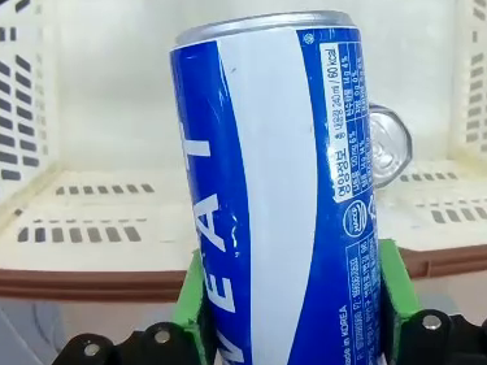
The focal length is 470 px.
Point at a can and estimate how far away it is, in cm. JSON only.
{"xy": [270, 88], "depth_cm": 10.1}
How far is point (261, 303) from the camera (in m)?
0.109
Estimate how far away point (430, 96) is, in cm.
41.3
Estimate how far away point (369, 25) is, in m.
0.393
